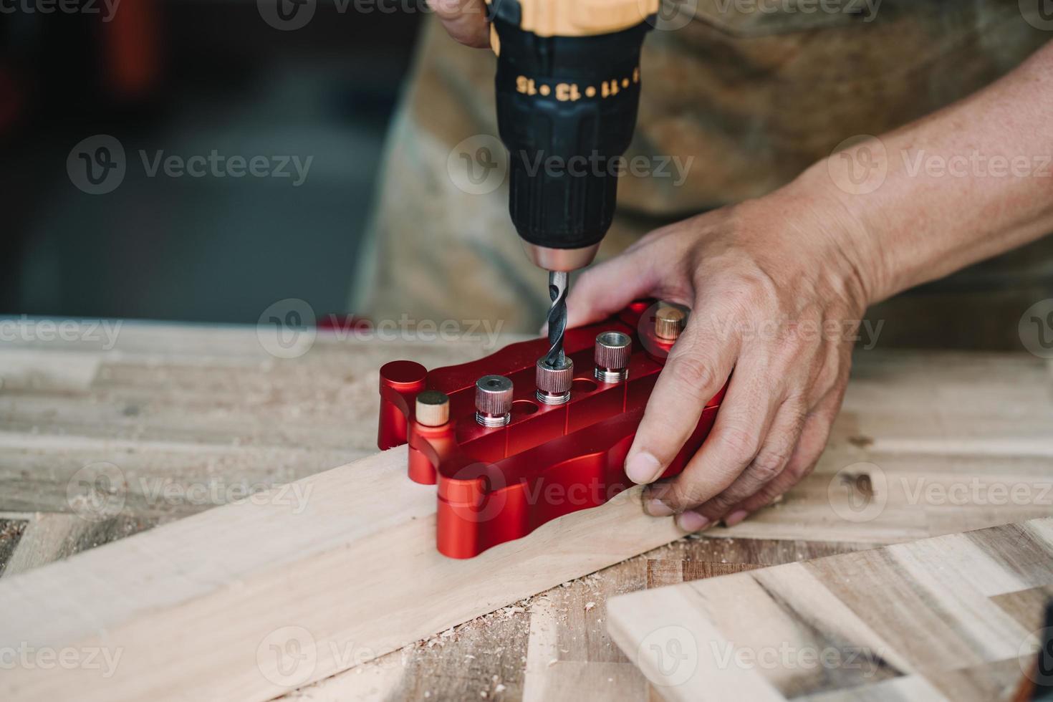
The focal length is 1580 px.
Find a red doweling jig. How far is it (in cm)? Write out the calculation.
Pixel: (529, 428)
Edges: (412, 475), (721, 390)
Apparent size = sqrt((721 - 412)**2 + (475 - 390)**2) = 320 px
Physical size ~ 11.6 cm
Distance = focal length * physical size / apparent size = 1580 * 11.6 / 320 = 57.3 cm
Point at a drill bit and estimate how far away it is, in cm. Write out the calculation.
Pixel: (556, 318)
Edges: (555, 367), (558, 271)
Apparent size = sqrt((558 - 555)**2 + (367 - 271)**2) = 96 px
Physical size ~ 3.6 cm
Distance = focal length * physical size / apparent size = 1580 * 3.6 / 96 = 59.2 cm
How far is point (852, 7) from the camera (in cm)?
73.4
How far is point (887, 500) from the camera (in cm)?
64.1
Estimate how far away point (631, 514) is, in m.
0.604
